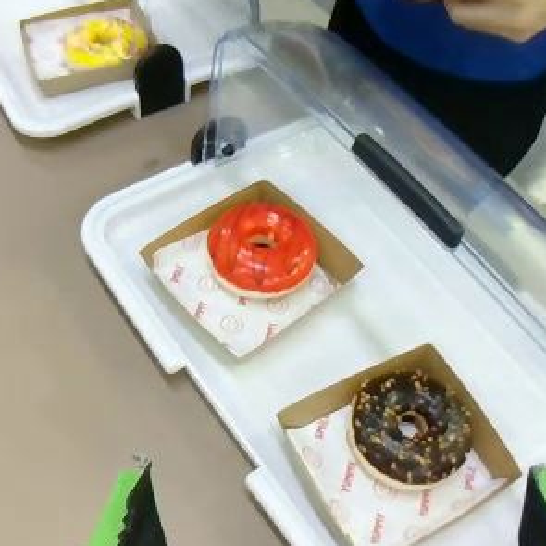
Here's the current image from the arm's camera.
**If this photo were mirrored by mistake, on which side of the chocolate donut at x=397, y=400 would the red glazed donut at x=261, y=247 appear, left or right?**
right

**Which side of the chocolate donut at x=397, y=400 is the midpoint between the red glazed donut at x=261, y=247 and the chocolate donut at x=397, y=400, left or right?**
left

